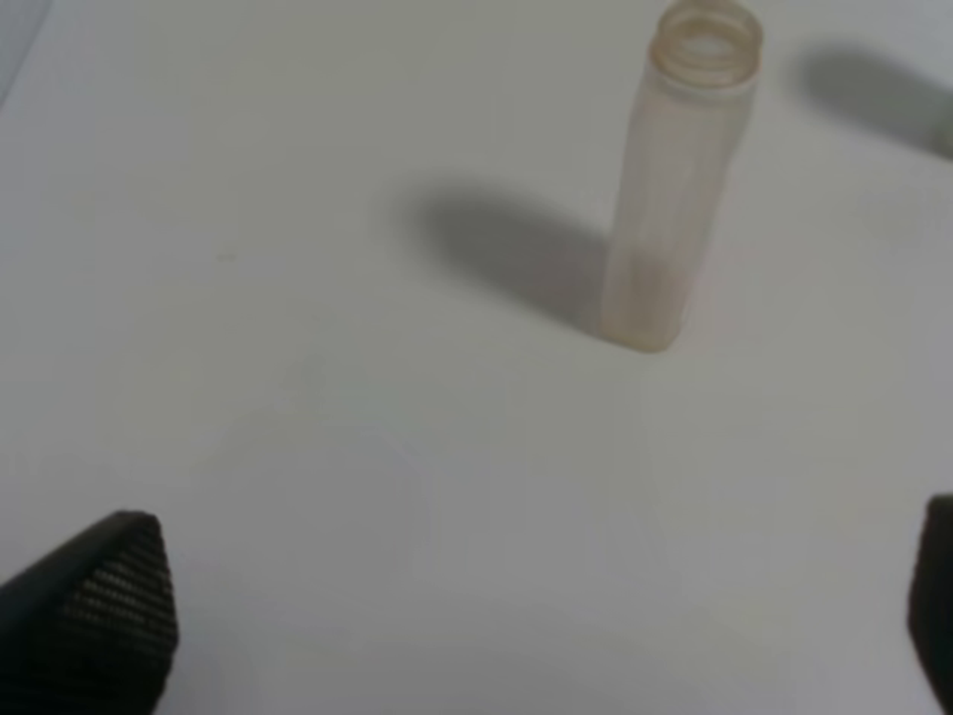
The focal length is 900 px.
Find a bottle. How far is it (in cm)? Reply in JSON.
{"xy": [696, 93], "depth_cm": 32.4}
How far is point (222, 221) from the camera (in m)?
0.481
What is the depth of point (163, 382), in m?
0.417
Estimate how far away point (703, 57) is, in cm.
32.3
